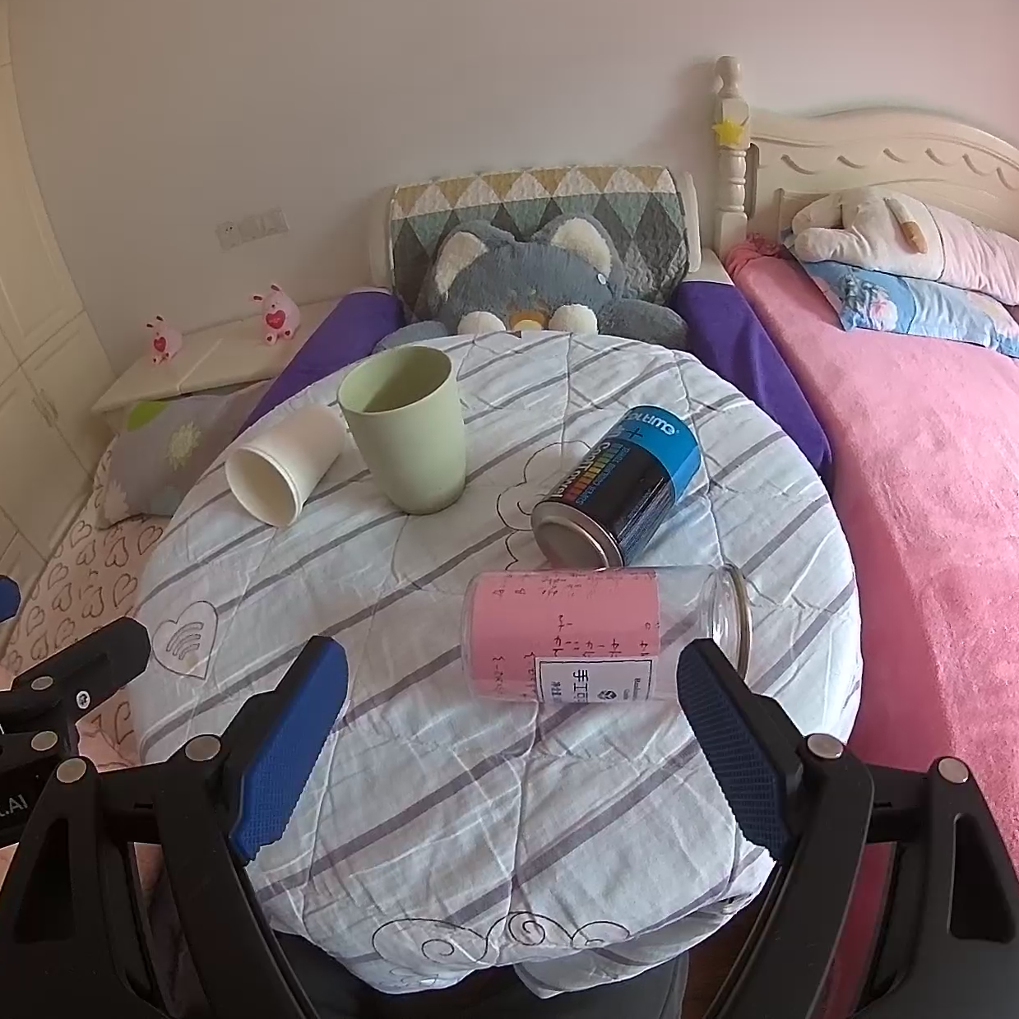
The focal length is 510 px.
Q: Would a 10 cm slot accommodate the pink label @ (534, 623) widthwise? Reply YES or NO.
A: YES.
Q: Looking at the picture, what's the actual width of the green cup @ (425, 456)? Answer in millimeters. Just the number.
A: 71
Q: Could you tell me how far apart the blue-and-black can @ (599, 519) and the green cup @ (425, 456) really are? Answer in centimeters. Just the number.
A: 12.4
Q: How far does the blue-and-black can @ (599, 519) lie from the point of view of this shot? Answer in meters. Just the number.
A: 0.270
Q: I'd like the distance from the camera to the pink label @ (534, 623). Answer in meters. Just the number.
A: 0.226
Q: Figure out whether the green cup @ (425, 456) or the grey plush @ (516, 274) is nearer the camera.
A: green cup
